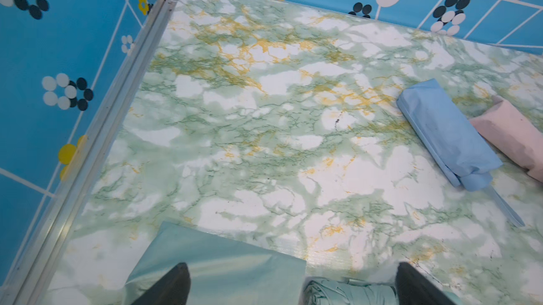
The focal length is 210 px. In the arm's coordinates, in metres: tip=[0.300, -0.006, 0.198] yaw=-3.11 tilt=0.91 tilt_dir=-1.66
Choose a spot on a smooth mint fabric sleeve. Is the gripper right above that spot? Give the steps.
Smooth mint fabric sleeve: at (247, 280)
Spot straight below the gripper: (268, 265)
Offset right in the picture ≈ -0.022 m
Offset up in the picture ≈ -0.013 m
Picture right, in the arm's axes = (cos(yaw), sin(yaw)) = (cos(-3.11), sin(-3.11)) = (-1.000, -0.032)
Picture up, in the arm's axes = (-sin(yaw), cos(yaw)) = (0.032, -1.000)
Move = offset right × picture right + offset up × picture up = -0.022 × (-1.000, -0.032) + (-0.013) × (0.032, -1.000) = (0.022, 0.014) m
New position = tip + move = (0.300, -0.006) + (0.022, 0.014) = (0.322, 0.008) m
Length of the move = √(0.022² + 0.014²) = 0.026 m
Lined up (within 0.02 m)? 0.026 ≥ 0.02, so no
